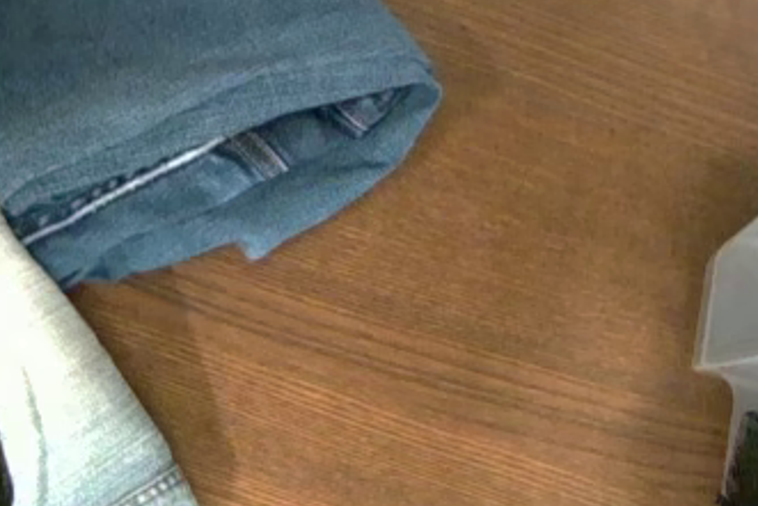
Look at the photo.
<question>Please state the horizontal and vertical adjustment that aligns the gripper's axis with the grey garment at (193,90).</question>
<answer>Shift 7.3 centimetres left and 2.1 centimetres down.</answer>
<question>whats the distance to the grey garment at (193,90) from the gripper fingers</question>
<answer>Around 22.6 centimetres, I'd say.</answer>
